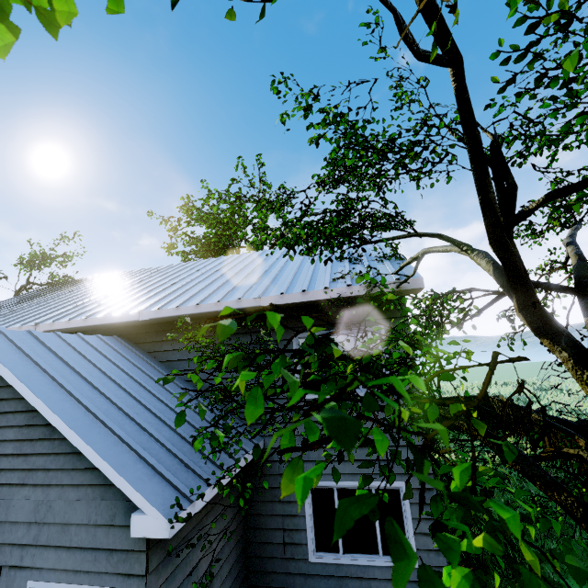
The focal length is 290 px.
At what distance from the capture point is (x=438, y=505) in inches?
39.5

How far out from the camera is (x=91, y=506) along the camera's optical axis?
12.2 feet

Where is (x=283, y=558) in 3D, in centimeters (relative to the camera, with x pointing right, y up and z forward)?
(-21, -523, 582)

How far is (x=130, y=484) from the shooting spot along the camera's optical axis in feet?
11.1

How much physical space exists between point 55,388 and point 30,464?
102cm

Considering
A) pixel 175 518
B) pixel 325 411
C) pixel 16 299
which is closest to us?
pixel 325 411

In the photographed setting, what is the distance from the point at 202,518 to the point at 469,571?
5.15 m

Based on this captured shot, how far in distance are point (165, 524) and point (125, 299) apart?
672 cm

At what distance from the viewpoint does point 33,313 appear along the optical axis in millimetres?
8750

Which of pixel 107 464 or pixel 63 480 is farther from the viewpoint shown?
pixel 63 480

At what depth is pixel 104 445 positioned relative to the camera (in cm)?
372

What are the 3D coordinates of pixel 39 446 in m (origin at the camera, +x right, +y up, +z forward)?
(-3.52, -2.11, 4.06)

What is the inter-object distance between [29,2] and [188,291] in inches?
309

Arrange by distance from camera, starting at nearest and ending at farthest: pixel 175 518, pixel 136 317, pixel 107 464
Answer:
pixel 175 518, pixel 107 464, pixel 136 317

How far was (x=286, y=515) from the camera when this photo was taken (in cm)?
596

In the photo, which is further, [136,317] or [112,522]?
[136,317]

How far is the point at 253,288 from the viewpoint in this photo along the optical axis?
707 cm

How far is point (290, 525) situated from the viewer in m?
5.89

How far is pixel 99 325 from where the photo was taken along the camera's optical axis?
717cm

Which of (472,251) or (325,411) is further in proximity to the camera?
(472,251)

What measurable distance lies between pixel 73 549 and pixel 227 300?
435cm

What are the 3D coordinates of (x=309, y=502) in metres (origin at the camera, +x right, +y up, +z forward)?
(0.31, -4.19, 5.92)

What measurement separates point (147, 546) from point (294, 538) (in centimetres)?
347
